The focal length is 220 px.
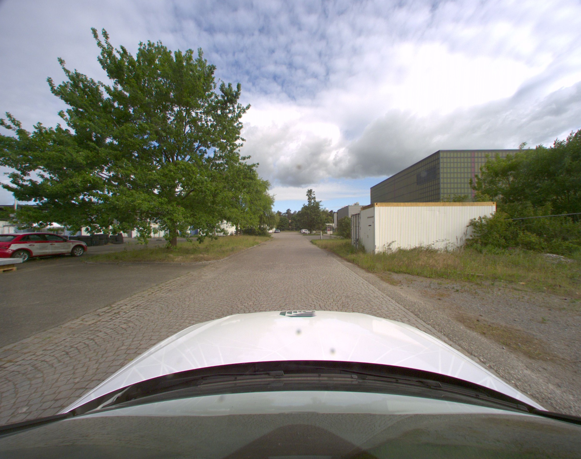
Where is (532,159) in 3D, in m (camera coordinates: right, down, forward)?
(14.29, -4.07, 13.05)

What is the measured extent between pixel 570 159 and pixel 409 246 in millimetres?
9558

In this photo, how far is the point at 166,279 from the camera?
23.9 feet

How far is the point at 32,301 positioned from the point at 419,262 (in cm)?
1084

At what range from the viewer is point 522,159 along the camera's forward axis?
46.5 feet

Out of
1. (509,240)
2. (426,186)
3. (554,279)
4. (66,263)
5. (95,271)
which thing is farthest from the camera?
(426,186)

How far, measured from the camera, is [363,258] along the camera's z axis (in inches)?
387

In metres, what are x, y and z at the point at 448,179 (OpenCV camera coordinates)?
(17.73, -5.51, 25.04)

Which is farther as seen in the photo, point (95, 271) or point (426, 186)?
point (426, 186)

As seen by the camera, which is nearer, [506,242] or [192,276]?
[192,276]

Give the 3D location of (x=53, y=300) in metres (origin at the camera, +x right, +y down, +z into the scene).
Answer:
(-5.58, 1.65, 5.03)

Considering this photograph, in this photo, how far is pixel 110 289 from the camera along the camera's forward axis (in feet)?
19.5

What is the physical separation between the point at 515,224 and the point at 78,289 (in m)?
18.5

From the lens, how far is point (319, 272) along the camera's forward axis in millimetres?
7856

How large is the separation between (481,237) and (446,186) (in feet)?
56.7

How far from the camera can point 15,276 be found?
26.6ft

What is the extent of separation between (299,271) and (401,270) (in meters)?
3.61

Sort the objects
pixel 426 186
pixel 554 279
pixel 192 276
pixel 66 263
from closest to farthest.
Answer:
1. pixel 554 279
2. pixel 192 276
3. pixel 66 263
4. pixel 426 186

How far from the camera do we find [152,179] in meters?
8.51

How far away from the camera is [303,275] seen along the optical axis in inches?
297

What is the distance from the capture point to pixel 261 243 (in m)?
26.5

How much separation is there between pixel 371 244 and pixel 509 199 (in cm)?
1105

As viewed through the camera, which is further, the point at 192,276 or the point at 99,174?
the point at 99,174
